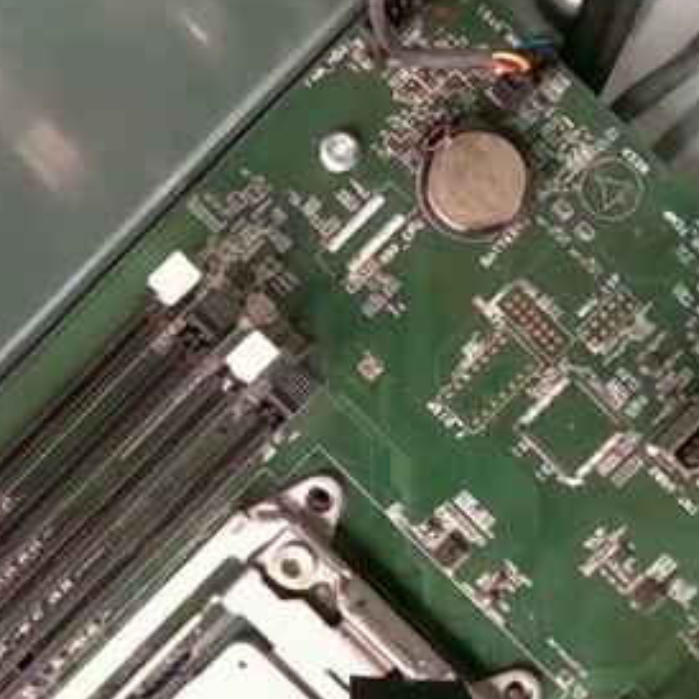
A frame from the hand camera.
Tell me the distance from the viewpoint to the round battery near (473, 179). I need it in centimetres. Approximately 19.7 cm.
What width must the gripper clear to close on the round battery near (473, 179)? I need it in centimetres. I'd estimate 2.1 cm.
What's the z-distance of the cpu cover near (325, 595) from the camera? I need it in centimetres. About 19.9 cm from the camera.
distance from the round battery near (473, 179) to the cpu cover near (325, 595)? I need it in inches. I get 3.4 in.
